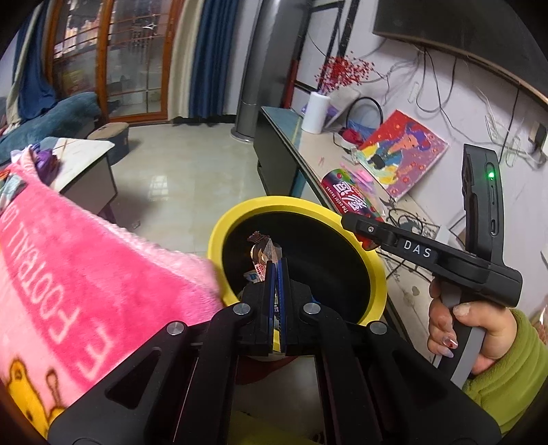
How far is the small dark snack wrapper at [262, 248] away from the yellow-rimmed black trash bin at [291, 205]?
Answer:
About 9.6 inches
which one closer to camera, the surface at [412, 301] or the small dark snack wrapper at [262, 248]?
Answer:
The small dark snack wrapper at [262, 248]
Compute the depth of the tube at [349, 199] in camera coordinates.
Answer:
About 8.2 inches
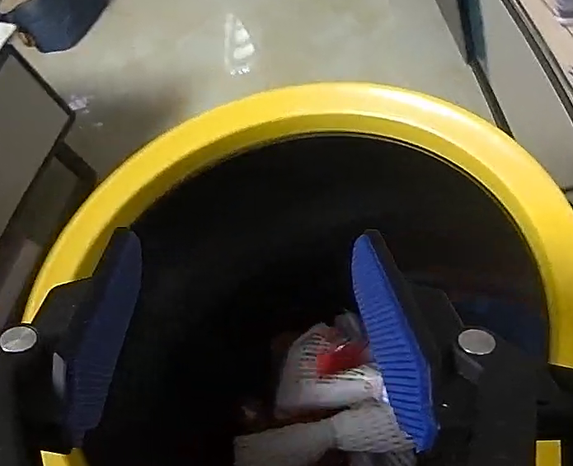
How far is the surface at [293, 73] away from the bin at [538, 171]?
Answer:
About 35.6 inches
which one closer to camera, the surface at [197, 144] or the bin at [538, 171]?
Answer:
The bin at [538, 171]
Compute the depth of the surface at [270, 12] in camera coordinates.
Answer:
About 46.3 inches
